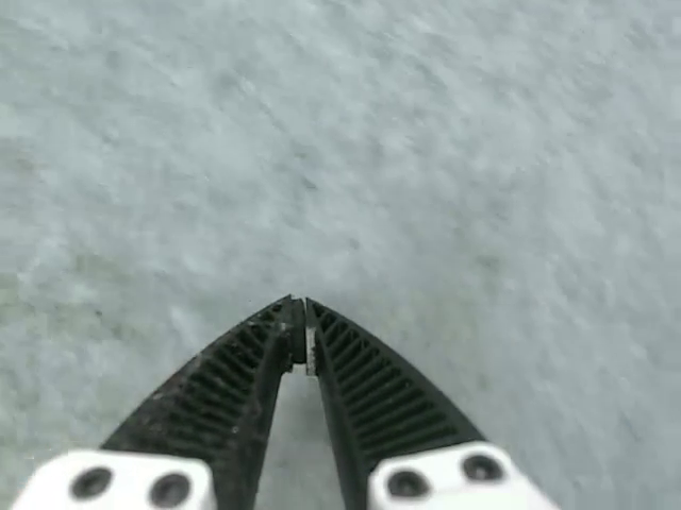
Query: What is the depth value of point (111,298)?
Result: Roughly 5.8 in from the viewpoint.
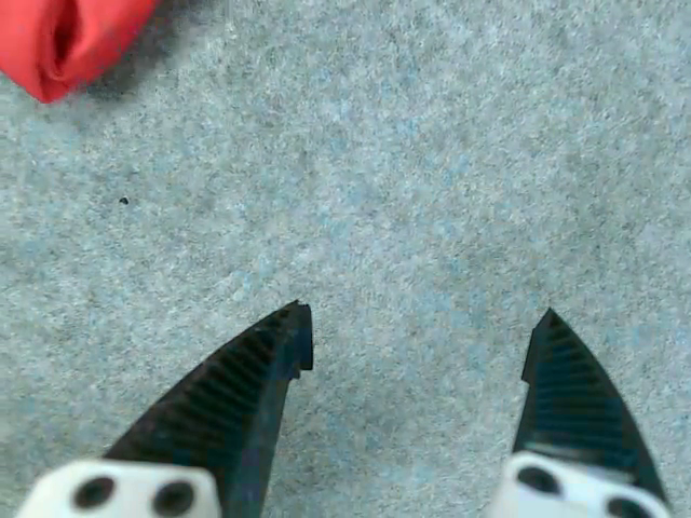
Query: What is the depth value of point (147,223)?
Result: Roughly 8.1 in from the viewpoint.
